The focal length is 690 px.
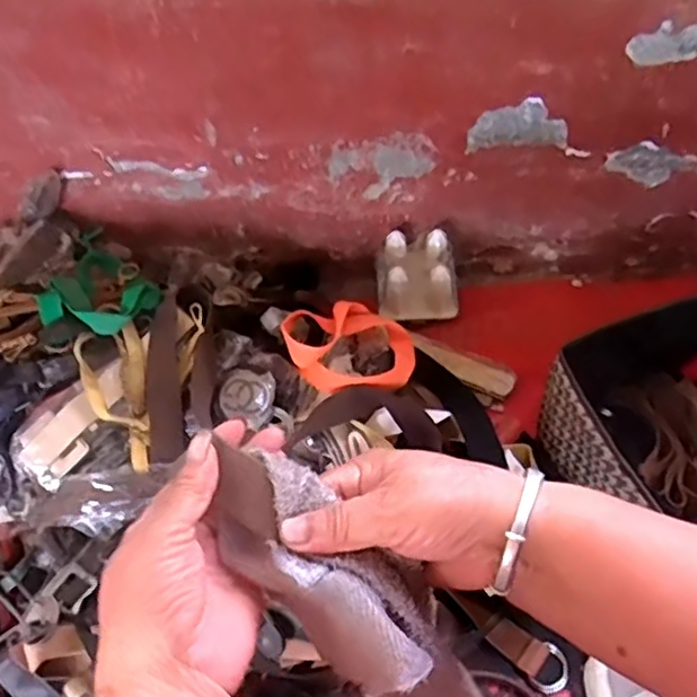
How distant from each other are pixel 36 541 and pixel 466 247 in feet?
2.438

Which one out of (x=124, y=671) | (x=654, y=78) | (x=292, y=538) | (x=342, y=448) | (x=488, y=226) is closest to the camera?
(x=124, y=671)

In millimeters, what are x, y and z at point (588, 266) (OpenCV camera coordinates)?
(394, -135, 1128)

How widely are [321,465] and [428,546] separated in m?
0.494

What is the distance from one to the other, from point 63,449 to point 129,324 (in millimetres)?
171

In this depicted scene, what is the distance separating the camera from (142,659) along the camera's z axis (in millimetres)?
279

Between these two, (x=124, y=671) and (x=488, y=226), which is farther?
(x=488, y=226)

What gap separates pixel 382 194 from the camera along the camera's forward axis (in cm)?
102.3

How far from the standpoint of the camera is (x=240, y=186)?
1.014m

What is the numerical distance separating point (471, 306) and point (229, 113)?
0.460 metres

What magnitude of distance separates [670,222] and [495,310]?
0.300m

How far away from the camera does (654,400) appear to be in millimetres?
936

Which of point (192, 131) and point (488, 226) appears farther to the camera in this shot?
point (488, 226)

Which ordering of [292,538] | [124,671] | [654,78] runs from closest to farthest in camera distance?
[124,671] → [292,538] → [654,78]

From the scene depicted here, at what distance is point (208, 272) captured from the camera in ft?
3.403

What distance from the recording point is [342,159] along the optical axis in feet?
3.198

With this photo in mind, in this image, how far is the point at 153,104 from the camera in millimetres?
895

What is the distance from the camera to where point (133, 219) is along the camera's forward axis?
104.5cm

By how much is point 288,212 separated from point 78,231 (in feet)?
1.052

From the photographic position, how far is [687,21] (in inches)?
32.22

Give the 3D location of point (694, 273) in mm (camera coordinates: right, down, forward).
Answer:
(565, -123, 1121)

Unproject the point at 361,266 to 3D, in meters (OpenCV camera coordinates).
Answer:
(0.022, -0.140, 1.173)

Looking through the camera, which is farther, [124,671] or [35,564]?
[35,564]
